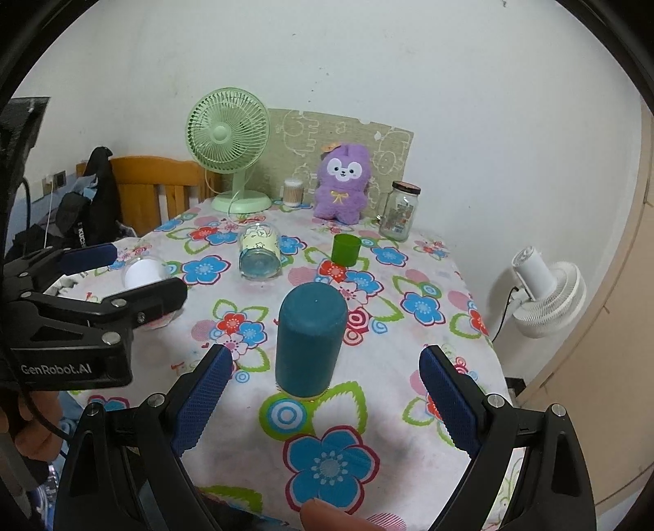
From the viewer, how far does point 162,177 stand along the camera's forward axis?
28.59 inches

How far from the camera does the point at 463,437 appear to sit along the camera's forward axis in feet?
0.21

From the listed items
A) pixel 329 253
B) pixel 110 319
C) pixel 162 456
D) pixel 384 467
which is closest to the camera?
pixel 162 456

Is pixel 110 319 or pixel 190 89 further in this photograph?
pixel 190 89

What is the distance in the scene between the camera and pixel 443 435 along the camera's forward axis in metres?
0.21

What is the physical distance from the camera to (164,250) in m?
0.42

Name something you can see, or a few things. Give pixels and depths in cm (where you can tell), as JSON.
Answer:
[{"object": "green fan", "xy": [229, 143], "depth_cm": 48.8}, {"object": "small green cup", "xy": [346, 249], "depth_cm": 45.3}, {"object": "glass jar", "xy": [260, 257]}, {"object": "flowered tablecloth", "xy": [327, 458], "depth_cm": 18.4}, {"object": "white cup", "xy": [141, 274], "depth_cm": 25.4}, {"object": "teal cup", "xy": [310, 338], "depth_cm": 17.9}]

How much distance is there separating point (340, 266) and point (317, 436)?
31.9 cm

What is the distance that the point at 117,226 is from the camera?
0.81 m

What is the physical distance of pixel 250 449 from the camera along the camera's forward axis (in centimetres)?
17.9

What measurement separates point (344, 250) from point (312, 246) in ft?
0.29

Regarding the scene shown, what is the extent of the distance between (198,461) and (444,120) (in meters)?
0.85

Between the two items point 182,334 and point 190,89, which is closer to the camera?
point 182,334

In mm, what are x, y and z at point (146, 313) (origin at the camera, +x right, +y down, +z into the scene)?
(-83, 16, 95)

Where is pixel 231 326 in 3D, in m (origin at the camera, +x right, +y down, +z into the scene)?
(-0.120, 0.061, 0.302)

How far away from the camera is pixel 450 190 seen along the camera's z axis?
656 millimetres

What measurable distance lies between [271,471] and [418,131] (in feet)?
2.57

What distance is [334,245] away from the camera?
1.524 ft
